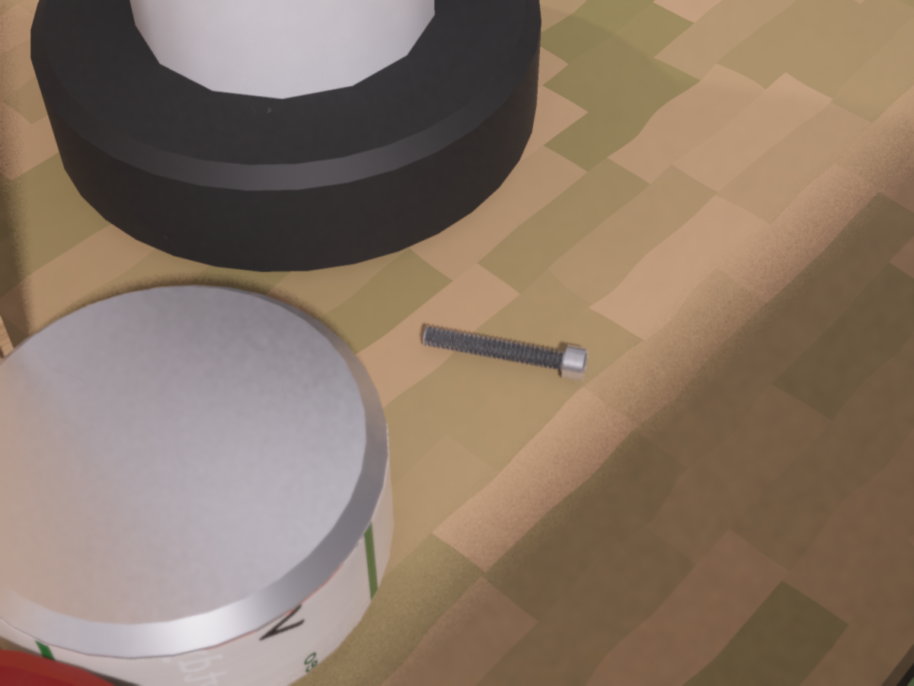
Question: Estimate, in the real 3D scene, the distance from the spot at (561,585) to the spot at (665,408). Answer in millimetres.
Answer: approx 51 mm

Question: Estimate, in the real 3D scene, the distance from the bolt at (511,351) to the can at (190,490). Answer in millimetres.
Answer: approx 89 mm

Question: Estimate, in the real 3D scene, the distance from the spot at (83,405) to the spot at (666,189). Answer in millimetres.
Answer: approx 160 mm

